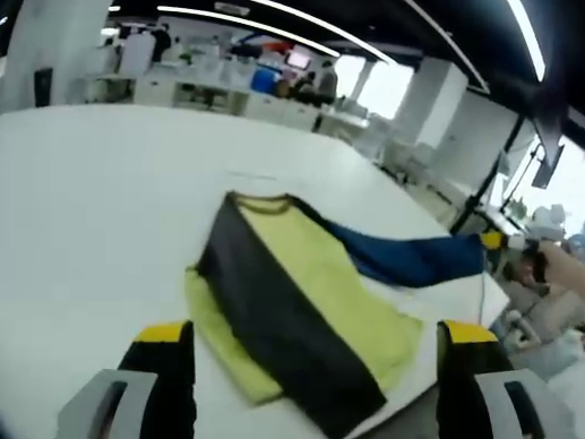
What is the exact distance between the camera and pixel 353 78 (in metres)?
6.746

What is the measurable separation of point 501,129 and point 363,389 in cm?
534.2

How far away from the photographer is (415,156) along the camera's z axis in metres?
3.376

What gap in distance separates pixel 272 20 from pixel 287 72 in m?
2.734

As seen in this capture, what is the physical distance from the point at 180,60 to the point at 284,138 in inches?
196.38

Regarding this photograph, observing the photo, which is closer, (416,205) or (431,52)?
(416,205)

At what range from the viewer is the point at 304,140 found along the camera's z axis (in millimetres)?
1058

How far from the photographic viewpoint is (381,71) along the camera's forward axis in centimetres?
580.0

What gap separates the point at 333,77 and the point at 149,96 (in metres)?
3.768

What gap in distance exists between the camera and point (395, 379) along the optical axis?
0.806 ft

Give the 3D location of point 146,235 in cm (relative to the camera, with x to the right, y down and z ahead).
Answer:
(-22.9, 2.4, 32.5)

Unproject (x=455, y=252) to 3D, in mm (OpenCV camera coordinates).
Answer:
(307, 63, 377)

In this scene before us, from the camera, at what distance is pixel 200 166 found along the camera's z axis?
1.827ft

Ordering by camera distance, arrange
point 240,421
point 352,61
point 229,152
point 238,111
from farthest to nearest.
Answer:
point 352,61 → point 238,111 → point 229,152 → point 240,421

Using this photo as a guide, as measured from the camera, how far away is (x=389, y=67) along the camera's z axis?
18.105 ft

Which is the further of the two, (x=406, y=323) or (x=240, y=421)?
(x=406, y=323)

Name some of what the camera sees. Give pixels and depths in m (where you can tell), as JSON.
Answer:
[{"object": "wide dark band", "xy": [269, 319]}, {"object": "white table", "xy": [56, 206]}, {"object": "yellow garment", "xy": [316, 297], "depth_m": 0.329}]

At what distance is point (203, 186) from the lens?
489 mm
